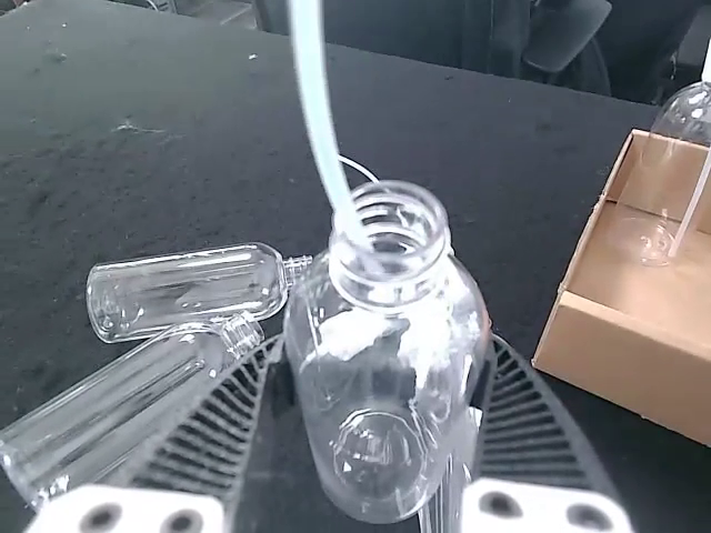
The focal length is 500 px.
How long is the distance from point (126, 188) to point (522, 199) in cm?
26.5

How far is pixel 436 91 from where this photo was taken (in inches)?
16.32

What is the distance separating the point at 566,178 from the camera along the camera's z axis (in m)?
0.343

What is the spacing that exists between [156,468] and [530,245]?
26.5 cm

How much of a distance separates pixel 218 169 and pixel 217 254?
0.269ft

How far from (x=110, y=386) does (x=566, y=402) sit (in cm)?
21.5

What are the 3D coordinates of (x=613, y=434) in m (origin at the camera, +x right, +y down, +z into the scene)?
(0.116, 0.077, 0.223)

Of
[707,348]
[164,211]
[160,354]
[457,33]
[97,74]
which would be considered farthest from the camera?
[457,33]

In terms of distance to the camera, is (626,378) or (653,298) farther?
(653,298)

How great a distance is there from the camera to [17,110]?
16.27 inches

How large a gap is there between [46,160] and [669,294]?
16.36 inches

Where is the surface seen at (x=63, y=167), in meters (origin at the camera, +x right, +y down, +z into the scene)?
(-0.203, -0.066, 0.360)

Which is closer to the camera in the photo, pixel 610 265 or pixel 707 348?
pixel 707 348

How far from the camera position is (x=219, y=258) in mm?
290

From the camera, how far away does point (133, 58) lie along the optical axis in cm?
45.5

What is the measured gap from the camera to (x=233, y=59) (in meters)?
0.441

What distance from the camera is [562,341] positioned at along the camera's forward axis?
0.225 meters

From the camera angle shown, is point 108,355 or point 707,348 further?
point 108,355

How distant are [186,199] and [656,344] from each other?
273mm

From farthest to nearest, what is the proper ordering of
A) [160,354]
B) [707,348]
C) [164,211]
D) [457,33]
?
1. [457,33]
2. [164,211]
3. [160,354]
4. [707,348]

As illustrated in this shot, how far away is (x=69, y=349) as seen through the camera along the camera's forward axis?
10.41 inches

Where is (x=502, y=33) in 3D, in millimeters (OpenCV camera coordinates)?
(208, -307, 689)

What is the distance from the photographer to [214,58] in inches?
17.49
